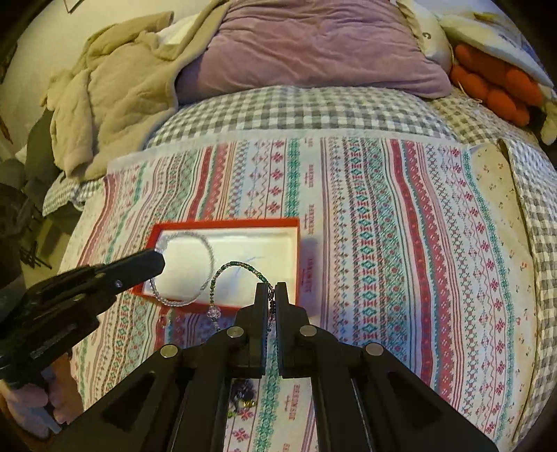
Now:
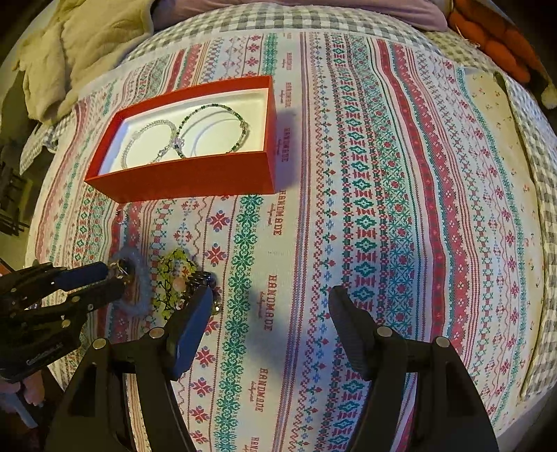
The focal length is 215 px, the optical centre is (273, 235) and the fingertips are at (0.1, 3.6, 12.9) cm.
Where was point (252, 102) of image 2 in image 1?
[282, 240]
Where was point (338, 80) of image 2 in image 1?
[355, 201]
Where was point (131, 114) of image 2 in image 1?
[168, 228]
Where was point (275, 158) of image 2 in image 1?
[299, 290]
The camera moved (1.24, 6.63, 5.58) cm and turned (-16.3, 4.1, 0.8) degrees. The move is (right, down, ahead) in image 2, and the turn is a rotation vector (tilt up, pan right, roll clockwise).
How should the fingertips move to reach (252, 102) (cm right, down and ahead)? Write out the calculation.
In image 1: (282, 240)
Lens distortion: too large to triangulate
Estimated depth ≈ 17.6 cm
Right of the camera ≈ -2.0 cm
Down from the camera ≈ -12.7 cm
Offset = (right, down, depth) - fingertips = (-2.0, -12.7, 17.6) - (0.1, 3.6, 12.9) = (-2.1, -16.3, 4.7) cm
Would the fingertips close on that exact spot? no
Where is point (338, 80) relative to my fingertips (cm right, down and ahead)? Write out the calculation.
In image 1: (355, 201)
Lens distortion: too large to triangulate
Estimated depth ≈ 21.1 cm
Right of the camera ≈ 8.3 cm
Down from the camera ≈ -19.7 cm
Offset = (right, down, depth) - fingertips = (8.3, -19.7, 21.1) - (0.1, 3.6, 12.9) = (8.2, -23.3, 8.2) cm
Would the fingertips close on that exact spot? no
